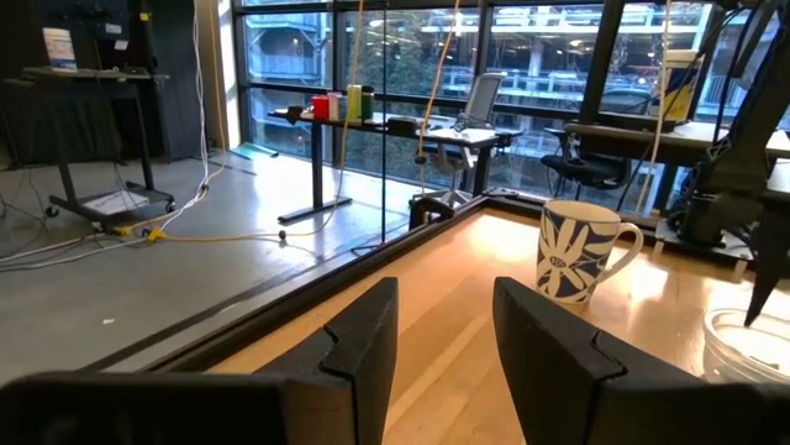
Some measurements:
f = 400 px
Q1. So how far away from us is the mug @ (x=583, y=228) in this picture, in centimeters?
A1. The camera is 43.8 cm from the mug @ (x=583, y=228).

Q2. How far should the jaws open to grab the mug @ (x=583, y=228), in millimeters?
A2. Approximately 112 mm.

